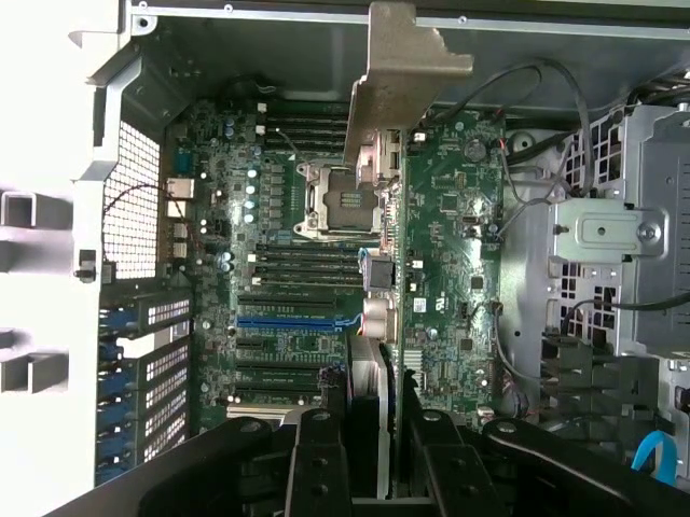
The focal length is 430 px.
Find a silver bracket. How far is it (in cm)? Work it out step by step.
Pixel: (595, 231)
Endpoints: (608, 199), (608, 263)
Span in the image = 263 - 199 = 64 px
Actual span ≈ 4.8 cm
Depth = focal length * actual span / span in the image = 430 * 4.8 / 64 = 32.2 cm
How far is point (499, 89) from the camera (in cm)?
35.5
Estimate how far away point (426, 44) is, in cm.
9.3
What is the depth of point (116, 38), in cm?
24.8
